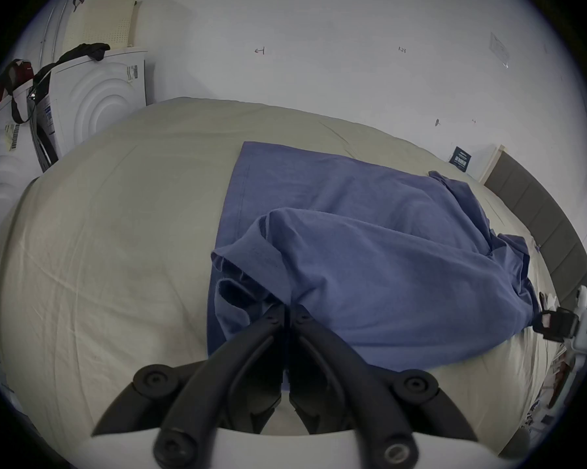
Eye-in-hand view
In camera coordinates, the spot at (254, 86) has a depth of 68.6 cm.
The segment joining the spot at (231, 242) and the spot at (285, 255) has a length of 5.1 cm.
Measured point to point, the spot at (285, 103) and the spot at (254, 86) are 17.6 cm apart.
